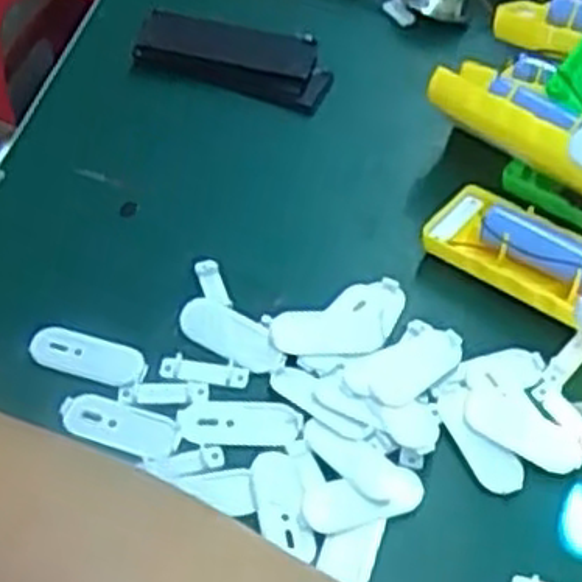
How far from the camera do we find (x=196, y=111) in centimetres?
53.6

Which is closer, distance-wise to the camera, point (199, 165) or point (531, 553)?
point (531, 553)

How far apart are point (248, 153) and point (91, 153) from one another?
7.8 centimetres

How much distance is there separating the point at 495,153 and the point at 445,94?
3.9cm

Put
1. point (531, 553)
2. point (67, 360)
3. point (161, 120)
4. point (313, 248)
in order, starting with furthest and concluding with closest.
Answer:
point (161, 120) → point (313, 248) → point (67, 360) → point (531, 553)

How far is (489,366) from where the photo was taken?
16.75 inches

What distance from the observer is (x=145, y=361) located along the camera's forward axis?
0.428 metres

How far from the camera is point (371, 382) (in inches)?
16.38

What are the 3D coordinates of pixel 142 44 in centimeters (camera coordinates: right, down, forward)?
(-7.9, -13.1, 54.8)

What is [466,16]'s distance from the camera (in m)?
0.570

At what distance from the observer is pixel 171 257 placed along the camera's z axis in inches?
18.69

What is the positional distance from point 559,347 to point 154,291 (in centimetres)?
18.3

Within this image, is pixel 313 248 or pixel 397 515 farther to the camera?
pixel 313 248

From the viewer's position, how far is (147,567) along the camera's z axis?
0.274m

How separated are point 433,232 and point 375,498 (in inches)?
5.23

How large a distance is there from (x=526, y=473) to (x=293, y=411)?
9.6 centimetres

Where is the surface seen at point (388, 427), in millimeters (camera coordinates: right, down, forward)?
(39, 54, 403)

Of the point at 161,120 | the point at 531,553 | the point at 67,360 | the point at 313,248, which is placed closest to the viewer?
the point at 531,553

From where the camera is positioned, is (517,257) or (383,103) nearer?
(517,257)

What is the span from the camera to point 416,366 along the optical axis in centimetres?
42.4

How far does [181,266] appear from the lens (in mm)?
471

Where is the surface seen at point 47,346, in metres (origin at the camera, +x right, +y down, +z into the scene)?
(-0.103, 0.023, 0.430)

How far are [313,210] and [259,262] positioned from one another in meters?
0.043
